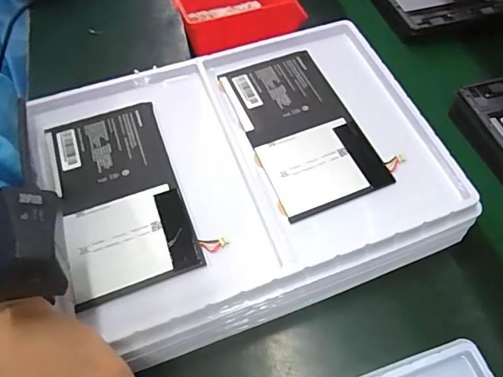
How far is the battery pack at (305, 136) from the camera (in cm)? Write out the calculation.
Edge pixels: (272, 59), (342, 203)
Physical span ≈ 14.0 cm
Apparent span = sqrt((342 - 272)^2 + (203 - 59)^2) = 160 px
Focal length ≈ 410 px
Depth = focal length * physical span / apparent span = 410 * 14.0 / 160 = 35.9 cm
